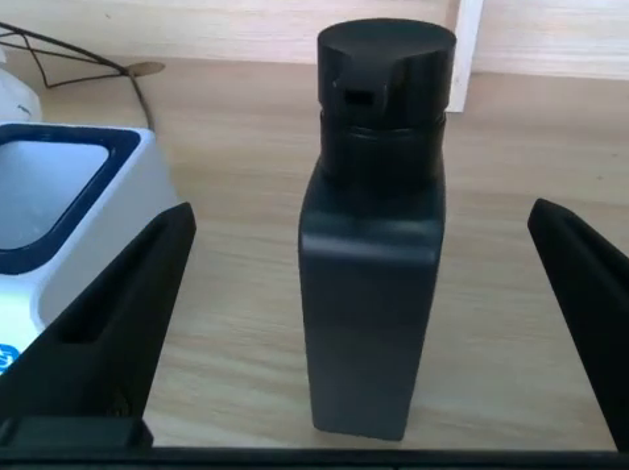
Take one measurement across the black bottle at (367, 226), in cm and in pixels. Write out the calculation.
True span ≈ 3.3 cm
Opposite edges: (301, 220), (441, 234)
Span in pixels = √((441 - 301)² + (234 - 220)²) = 141 px
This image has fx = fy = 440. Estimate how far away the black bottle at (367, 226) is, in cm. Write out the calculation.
Depth = focal length × true span / span in pixels = 440 × 3.3 / 141 = 10.3 cm
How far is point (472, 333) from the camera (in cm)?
20.7
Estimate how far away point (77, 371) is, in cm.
6.9
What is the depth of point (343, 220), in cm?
10.4
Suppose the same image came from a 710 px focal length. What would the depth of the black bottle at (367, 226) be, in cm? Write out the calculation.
Depth = focal length × true span / span in pixels = 710 × 3.3 / 141 = 16.6 cm
